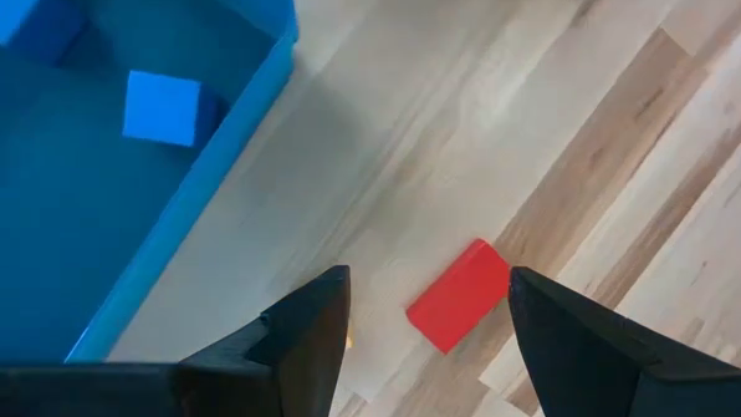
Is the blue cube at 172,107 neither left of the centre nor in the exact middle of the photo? no
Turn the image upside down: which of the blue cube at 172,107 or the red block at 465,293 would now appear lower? the blue cube
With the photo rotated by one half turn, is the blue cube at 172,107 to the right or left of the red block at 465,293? right
